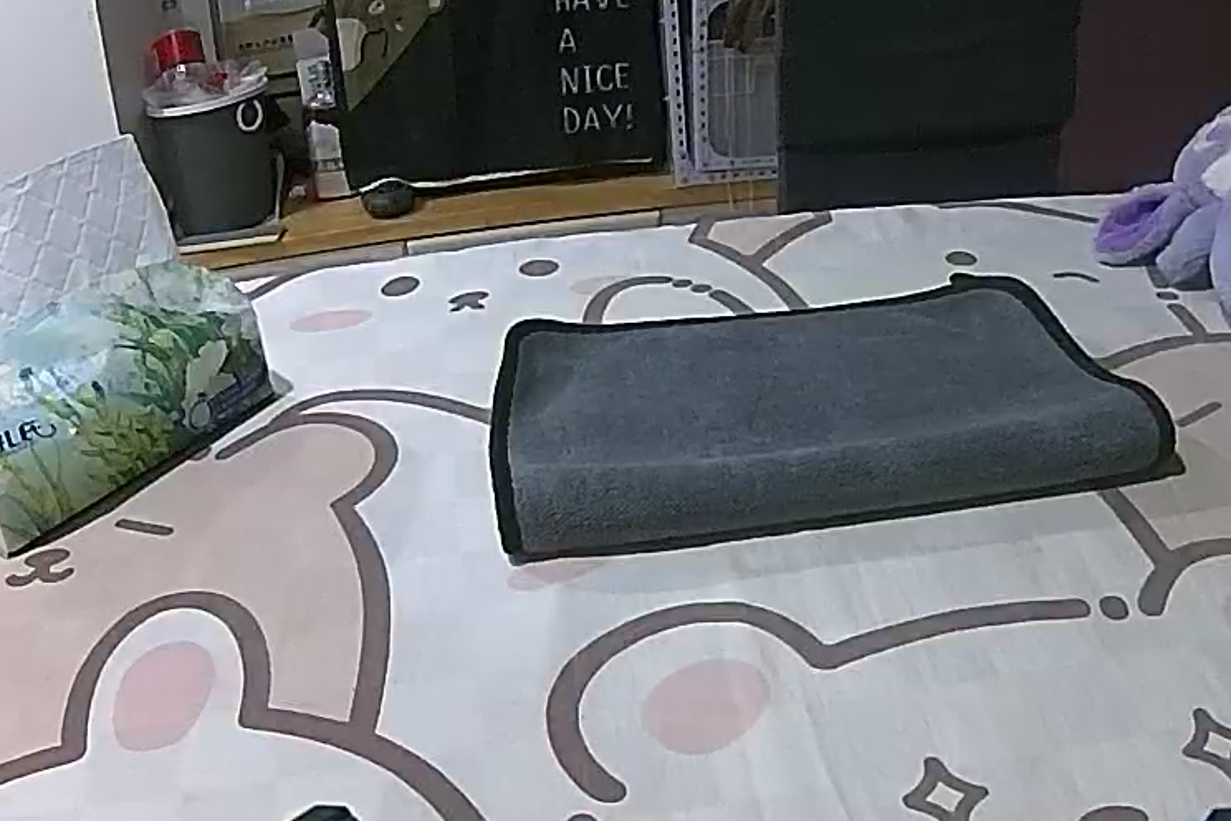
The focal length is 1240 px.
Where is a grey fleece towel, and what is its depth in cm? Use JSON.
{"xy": [962, 394], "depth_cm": 59.4}
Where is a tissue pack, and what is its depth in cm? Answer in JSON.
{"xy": [116, 379], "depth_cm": 52.7}
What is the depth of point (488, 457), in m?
0.55
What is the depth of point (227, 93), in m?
2.07
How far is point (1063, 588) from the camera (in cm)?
48.9
